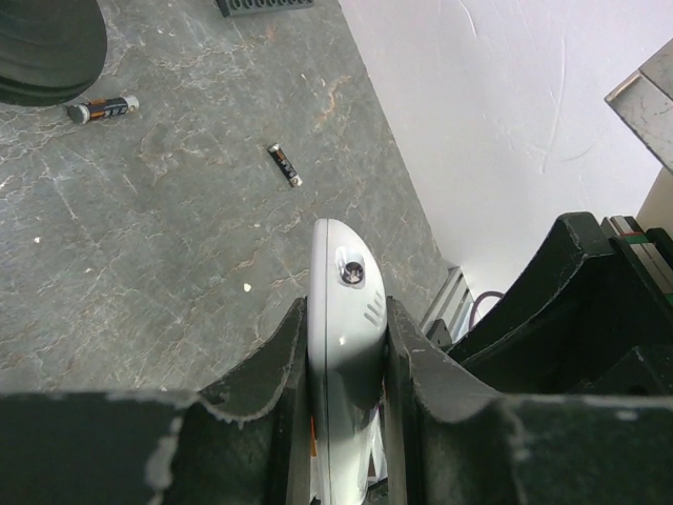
[request] Please tell me the depth of point 128,190 as seen from the camera.
[reply] 26.4 cm, roughly.
[request] Compute the depth of point 81,356 in camera coordinates.
[reply] That's 21.3 cm.
[request] Point 666,159 and point 586,199: how much farther off is the second one?
[reply] Looks like 59.2 cm.
